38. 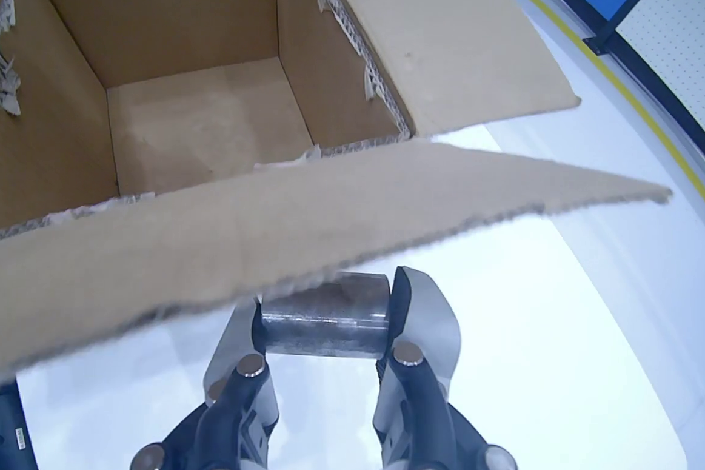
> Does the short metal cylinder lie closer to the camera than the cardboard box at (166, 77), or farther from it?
Closer
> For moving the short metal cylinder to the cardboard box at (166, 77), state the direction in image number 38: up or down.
Up
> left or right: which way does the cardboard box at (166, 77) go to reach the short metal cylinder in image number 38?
Right
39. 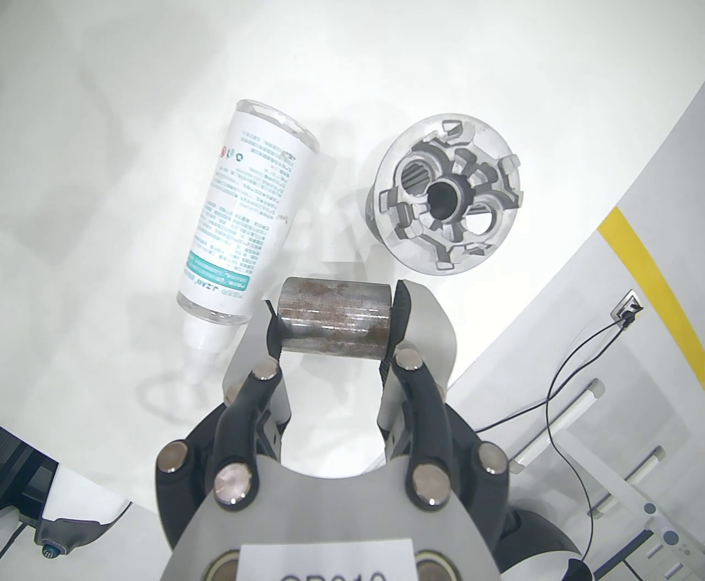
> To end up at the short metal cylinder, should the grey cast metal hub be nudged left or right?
Left
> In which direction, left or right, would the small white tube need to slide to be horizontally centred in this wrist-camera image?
Left
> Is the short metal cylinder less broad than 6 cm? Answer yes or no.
Yes
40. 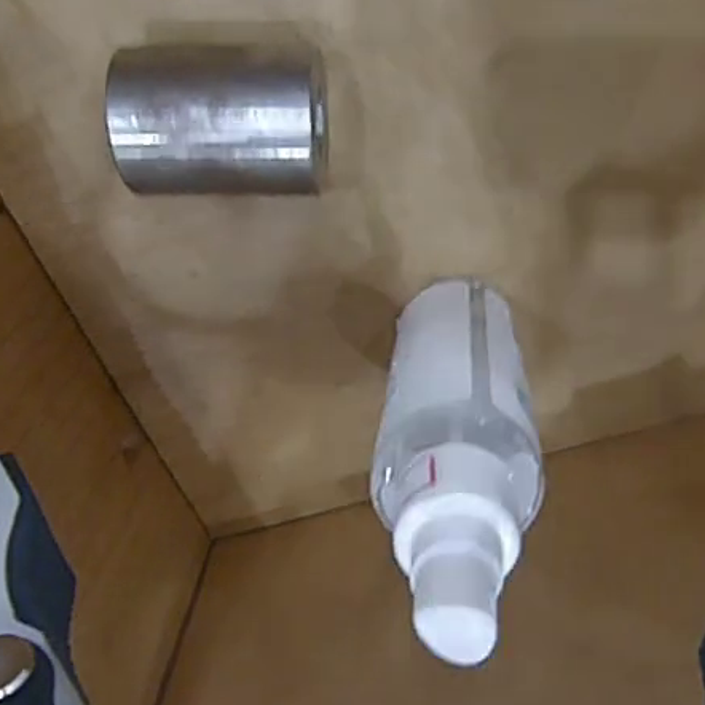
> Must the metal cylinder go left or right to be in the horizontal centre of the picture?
Right
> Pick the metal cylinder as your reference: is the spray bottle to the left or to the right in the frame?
Right
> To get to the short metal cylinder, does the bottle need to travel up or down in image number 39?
Down
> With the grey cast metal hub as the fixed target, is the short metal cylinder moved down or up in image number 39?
Up
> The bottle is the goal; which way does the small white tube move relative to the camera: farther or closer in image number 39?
Closer
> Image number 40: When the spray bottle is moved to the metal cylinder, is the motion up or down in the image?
Up
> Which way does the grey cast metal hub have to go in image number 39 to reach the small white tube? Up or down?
Down
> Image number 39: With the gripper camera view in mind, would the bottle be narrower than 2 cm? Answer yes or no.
No
